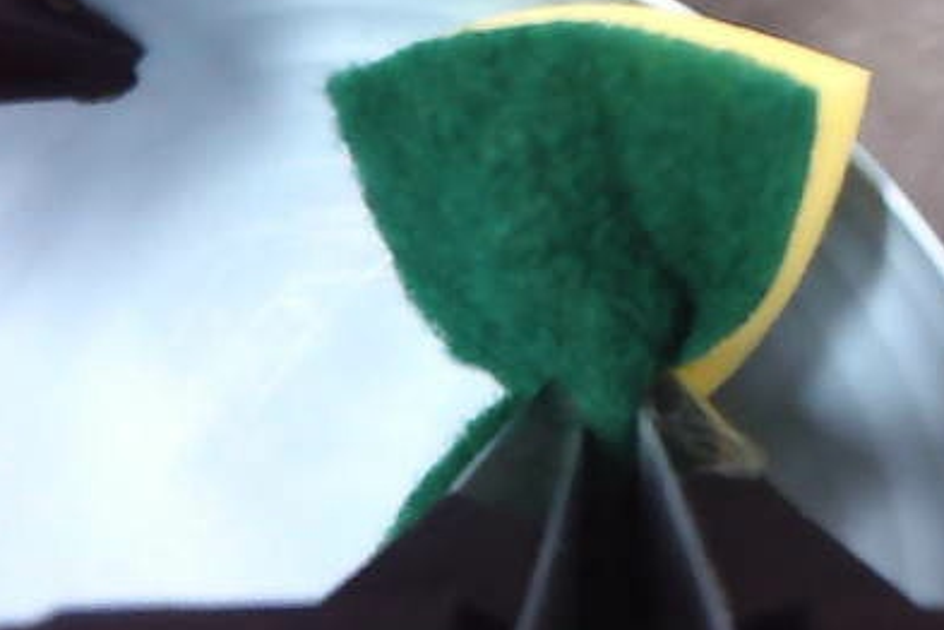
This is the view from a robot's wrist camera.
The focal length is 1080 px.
The width across the sponge works out to 6.8 cm.
The estimated depth of the plate from the camera is 21.7 cm.
The camera sees the sponge at a depth of 13.9 cm.
